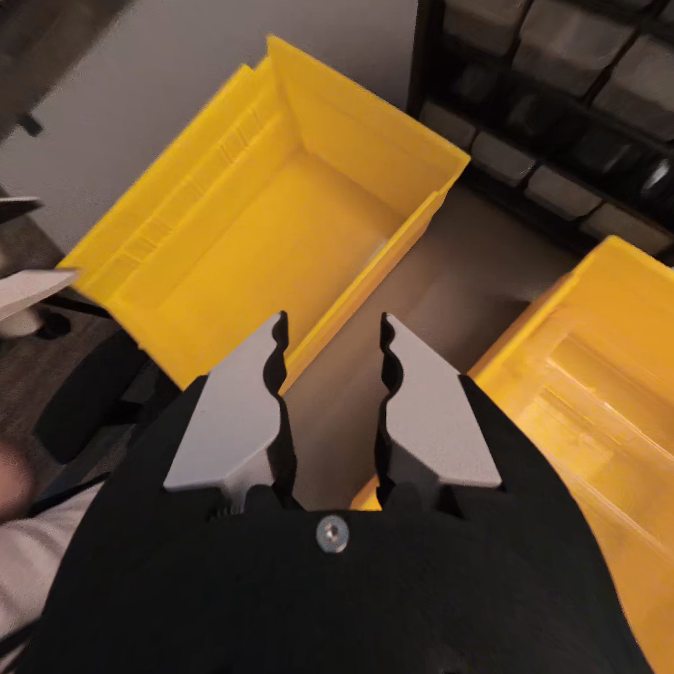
Q: Range to the point at (482, 360)?
A: 9.5 inches
Q: Range to the point at (463, 470)?
A: 2.5 inches
Q: Range to the point at (527, 433)?
A: 10.4 inches
Q: Range to the point at (302, 120)?
A: 11.8 inches
